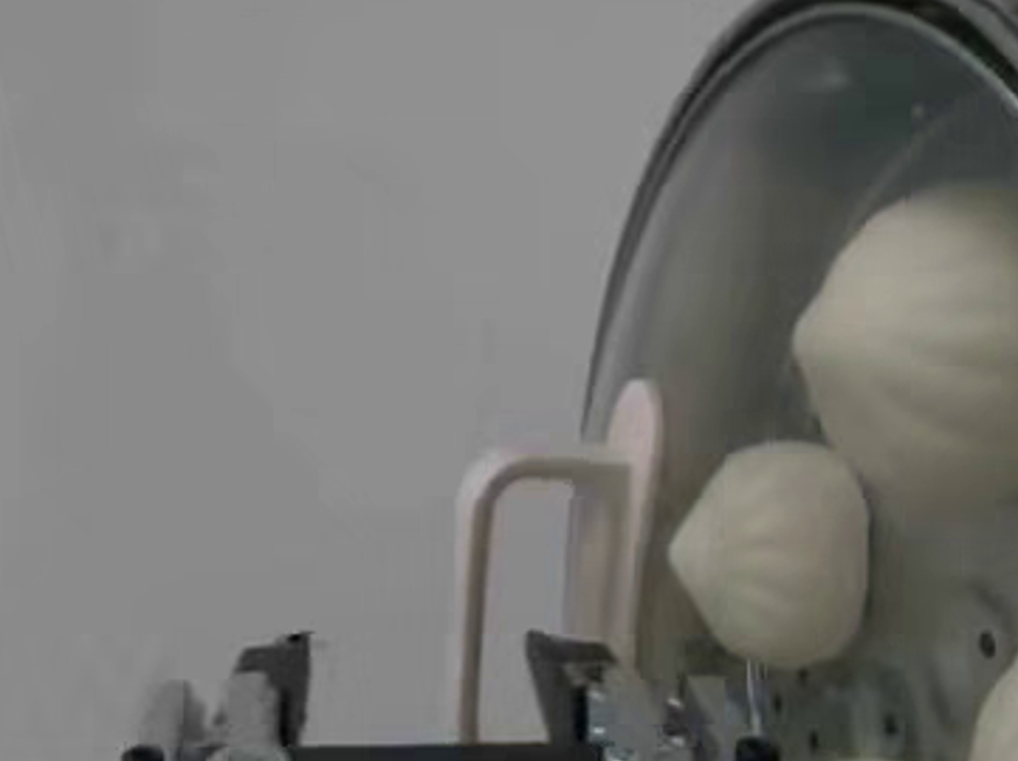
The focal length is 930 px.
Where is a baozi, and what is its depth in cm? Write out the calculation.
Pixel: (768, 545)
Edge pixels: (768, 443), (768, 663)
Size in the image = 663 - 443 = 220 px
Physical size ≈ 7.1 cm
Depth = focal length × physical size / size in the image = 930 × 7.1 / 220 = 30.0 cm
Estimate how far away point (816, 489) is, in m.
0.287
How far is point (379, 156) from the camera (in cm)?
51.9
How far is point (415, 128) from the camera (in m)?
0.518
